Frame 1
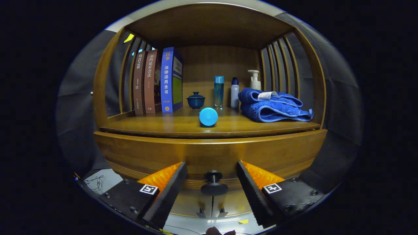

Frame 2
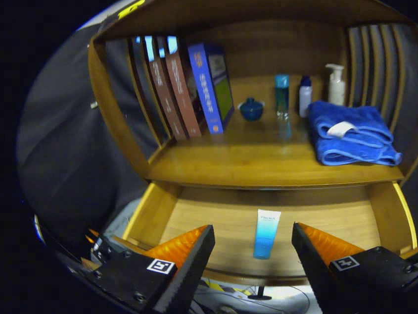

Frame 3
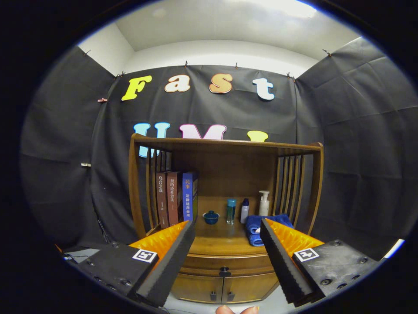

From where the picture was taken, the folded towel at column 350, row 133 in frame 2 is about 0.189m away.
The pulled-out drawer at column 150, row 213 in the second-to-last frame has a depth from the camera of 0.317m.
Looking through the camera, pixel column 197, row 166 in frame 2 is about 0.325m away.
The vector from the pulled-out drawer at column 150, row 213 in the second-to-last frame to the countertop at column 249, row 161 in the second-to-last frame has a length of 0.244m.
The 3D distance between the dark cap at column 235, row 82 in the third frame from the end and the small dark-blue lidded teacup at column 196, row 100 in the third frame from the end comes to 0.173m.
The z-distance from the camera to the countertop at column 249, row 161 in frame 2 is 0.295m.
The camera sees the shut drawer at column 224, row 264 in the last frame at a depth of 0.311m.
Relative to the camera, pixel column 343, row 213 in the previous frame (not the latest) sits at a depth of 0.227m.
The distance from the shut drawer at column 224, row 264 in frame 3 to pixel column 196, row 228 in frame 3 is 0.238m.
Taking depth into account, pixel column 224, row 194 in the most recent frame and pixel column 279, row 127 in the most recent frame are 0.782m apart.
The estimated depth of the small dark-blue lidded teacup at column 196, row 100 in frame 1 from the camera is 0.367m.
